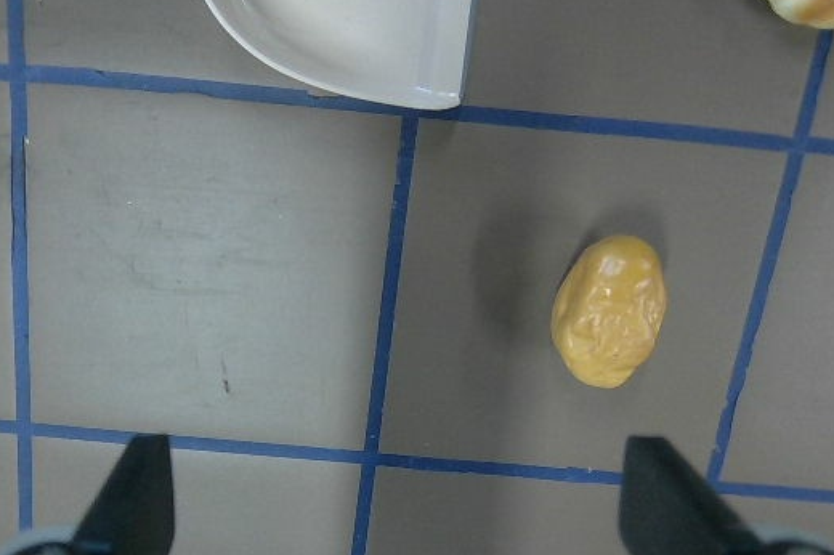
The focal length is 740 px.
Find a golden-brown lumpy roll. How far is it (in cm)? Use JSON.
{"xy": [607, 310], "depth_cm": 44.1}
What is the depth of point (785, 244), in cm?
47.5
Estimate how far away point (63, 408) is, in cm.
49.2
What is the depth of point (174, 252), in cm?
47.3
